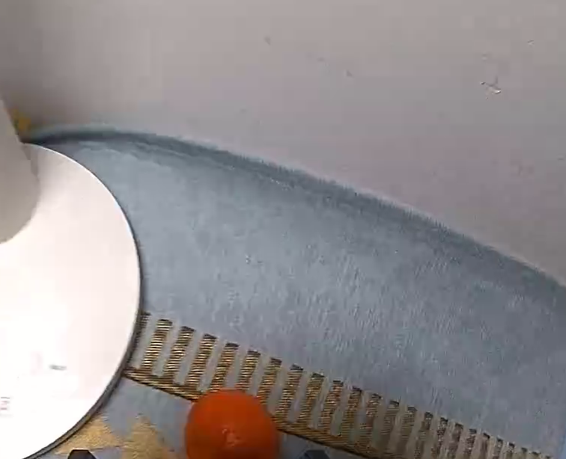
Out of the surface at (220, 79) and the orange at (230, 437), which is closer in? orange at (230, 437)
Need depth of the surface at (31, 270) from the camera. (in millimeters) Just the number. 173
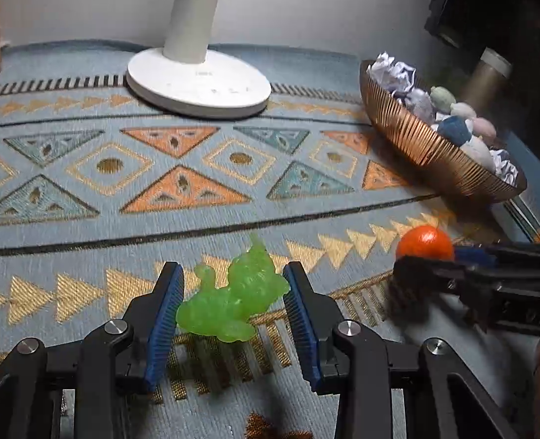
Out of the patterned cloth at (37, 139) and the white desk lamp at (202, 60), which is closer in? patterned cloth
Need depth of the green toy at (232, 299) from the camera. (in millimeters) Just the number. 105
